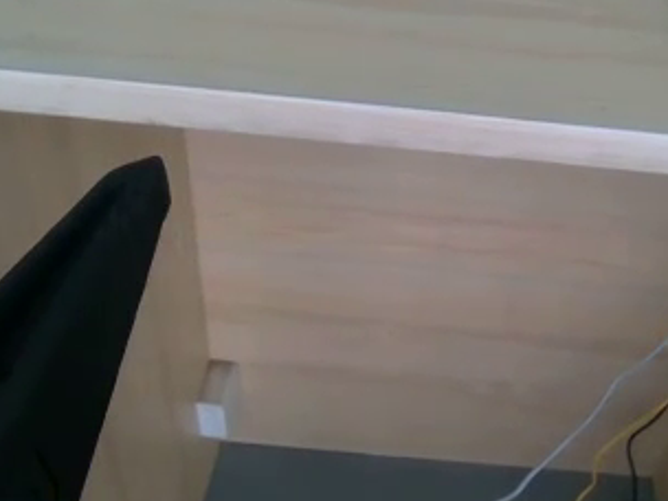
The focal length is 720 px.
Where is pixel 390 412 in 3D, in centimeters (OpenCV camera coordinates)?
(8.4, 24.6, 110.5)

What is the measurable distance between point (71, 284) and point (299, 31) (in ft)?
0.825

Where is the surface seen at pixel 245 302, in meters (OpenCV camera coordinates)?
(-0.120, 0.068, 0.978)

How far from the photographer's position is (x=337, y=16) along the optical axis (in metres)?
0.340

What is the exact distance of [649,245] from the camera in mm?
834

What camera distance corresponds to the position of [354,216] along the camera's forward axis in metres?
0.856

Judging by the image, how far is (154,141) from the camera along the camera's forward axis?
0.733m

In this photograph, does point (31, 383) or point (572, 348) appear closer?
point (31, 383)

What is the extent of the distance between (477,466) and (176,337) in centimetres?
53.0

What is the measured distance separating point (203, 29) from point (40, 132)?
0.254 m

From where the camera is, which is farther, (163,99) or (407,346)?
(407,346)

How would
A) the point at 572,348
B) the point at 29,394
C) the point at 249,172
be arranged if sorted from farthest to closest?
1. the point at 572,348
2. the point at 249,172
3. the point at 29,394

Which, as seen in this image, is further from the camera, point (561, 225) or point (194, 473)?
point (194, 473)

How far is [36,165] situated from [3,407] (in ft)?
1.609

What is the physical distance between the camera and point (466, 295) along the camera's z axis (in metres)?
0.924

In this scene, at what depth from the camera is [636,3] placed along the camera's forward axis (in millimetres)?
371

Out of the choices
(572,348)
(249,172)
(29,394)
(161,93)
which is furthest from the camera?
(572,348)

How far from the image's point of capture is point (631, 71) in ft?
1.023

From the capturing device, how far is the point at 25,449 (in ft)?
0.272

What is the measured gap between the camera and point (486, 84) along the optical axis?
0.296 metres

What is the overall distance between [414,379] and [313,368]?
148mm

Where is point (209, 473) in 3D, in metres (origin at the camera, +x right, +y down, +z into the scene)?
(-0.190, 0.341, 1.139)

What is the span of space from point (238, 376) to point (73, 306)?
1.009 m
